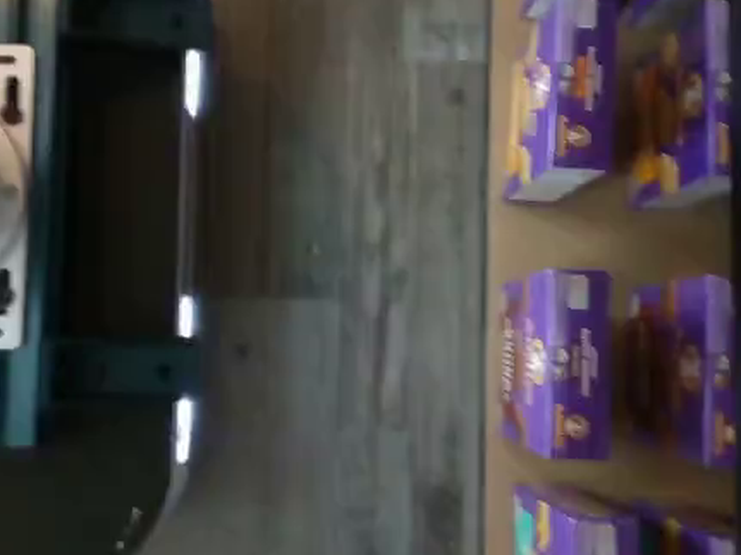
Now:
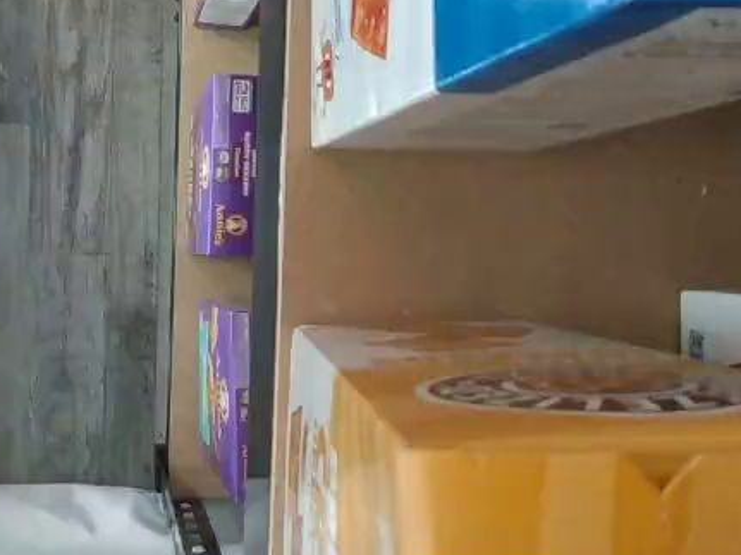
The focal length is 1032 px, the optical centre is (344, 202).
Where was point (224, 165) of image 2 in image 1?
[562, 364]
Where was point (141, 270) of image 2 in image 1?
[446, 446]
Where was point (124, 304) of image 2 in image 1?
[429, 481]
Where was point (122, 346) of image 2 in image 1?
[429, 525]
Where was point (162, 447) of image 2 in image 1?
out of view
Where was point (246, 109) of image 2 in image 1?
[584, 305]
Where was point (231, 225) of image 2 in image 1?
[570, 427]
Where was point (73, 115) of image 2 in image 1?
[378, 290]
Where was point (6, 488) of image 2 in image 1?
out of view
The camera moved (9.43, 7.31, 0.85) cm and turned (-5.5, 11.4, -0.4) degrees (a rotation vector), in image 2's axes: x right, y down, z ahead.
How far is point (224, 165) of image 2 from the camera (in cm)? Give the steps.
In image 1: (562, 364)
Lens distortion: small
Without the rotation = (562, 364) rotated by (5.5, -11.4, 0.4) degrees = (351, 262)
Parallax in x = 351 - 224 = 127 px
Pixels from centre = 351 - 344 = 7 px
Depth = (focal length * move right - pixels from centre * move ahead) / parallax = (1032 * 9.43 - 7 * 0.85) / 127 = (9731.76 - 5.95) / 127 = 9725.81 / 127 = 76.6 cm
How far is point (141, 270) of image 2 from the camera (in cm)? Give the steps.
In image 1: (446, 446)
Lens distortion: small
Without the rotation = (446, 446) rotated by (5.5, -11.4, 0.4) degrees = (239, 343)
Parallax in x = 239 - 141 = 98 px
Pixels from centre = 239 - 344 = -105 px
Depth = (focal length * move right - pixels from centre * move ahead) / parallax = (1032 * 9.43 - (-105) * 0.85) / 98 = (9731.76 - (-89.25)) / 98 = 9821.01 / 98 = 100.2 cm
